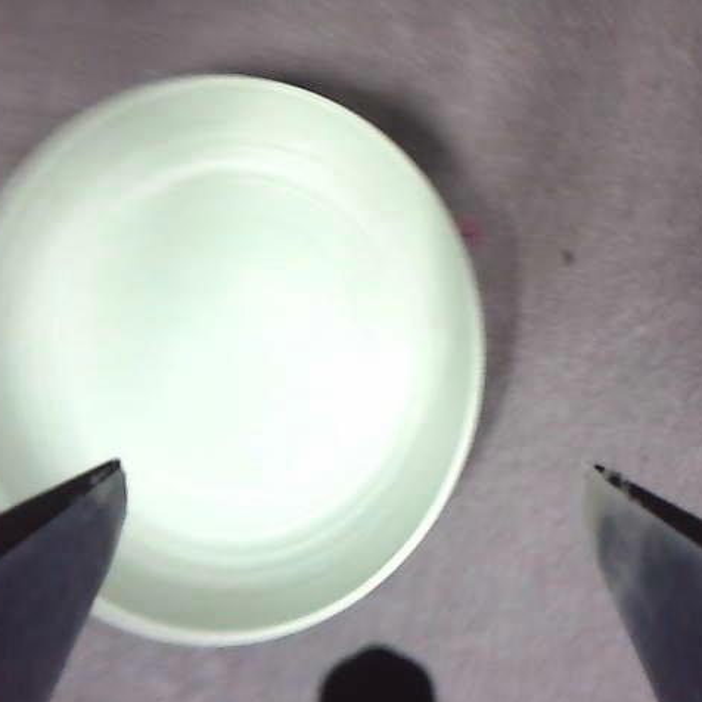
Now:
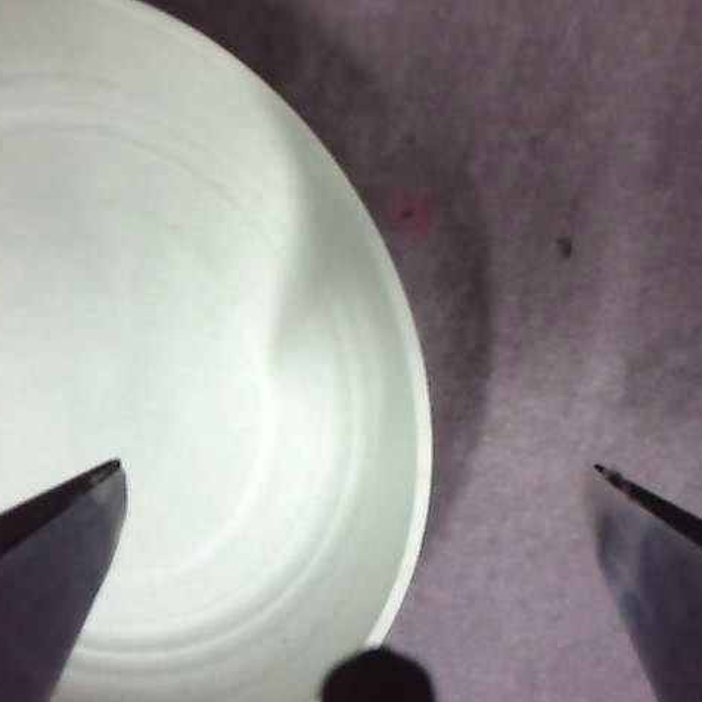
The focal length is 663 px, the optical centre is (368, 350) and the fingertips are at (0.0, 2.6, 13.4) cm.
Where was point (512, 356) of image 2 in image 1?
[531, 328]
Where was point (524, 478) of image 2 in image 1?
[537, 415]
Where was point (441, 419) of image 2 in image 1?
[487, 374]
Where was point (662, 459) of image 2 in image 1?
[632, 400]
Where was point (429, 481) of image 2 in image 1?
[476, 417]
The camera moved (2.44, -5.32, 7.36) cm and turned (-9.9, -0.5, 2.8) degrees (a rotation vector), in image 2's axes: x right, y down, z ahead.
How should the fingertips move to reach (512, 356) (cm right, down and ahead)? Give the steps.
In image 1: (531, 328)
Lens distortion: small
Corrected for the turn = (531, 328) rotated by (9.9, 0.5, -2.8) degrees = (537, 203)
Shift in y = 203 - 356 = -153 px
Pixels from centre = 203 - 350 = -147 px
Depth = (focal length · move down - pixels from centre · move ahead) / shift = (663 · (-5.32) - (-147) · 7.36) / (-153) = (-3527.16 - (-1081.92)) / (-153) = -2445.24 / (-153) = 16.0 cm
Right of the camera = (x - centre x) · depth / focal length = (512 - 368) · 16.0 / 663 = 3.5 cm
Down from the camera = (y - centre y) · depth / focal length = (356 - 350) · 16.0 / 663 = 0.1 cm
Offset = (right, down, depth) - fingertips = (3.5, 0.1, 16.0) - (0.0, 2.6, 13.4) = (3.5, -2.5, 2.6) cm
Would closing now pinch that exact spot? no
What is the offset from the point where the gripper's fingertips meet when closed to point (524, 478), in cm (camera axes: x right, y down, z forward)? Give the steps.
In image 1: (537, 415)
Lens distortion: small
Corrected for the turn = (537, 415) rotated by (9.9, 0.5, -2.8) degrees = (543, 292)
Shift in y = 292 - 478 = -186 px
Pixels from centre = 292 - 350 = -58 px
Depth = (focal length · move down - pixels from centre · move ahead) / shift = (663 · (-5.32) - (-58) · 7.36) / (-186) = (-3527.16 - (-426.88)) / (-186) = -3100.28 / (-186) = 16.7 cm
Right of the camera = (x - centre x) · depth / focal length = (524 - 368) · 16.7 / 663 = 3.9 cm
Down from the camera = (y - centre y) · depth / focal length = (478 - 350) · 16.7 / 663 = 3.2 cm
Offset = (right, down, depth) - fingertips = (3.9, 3.2, 16.7) - (0.0, 2.6, 13.4) = (3.9, 0.6, 3.3) cm
Would closing now pinch that exact spot? no
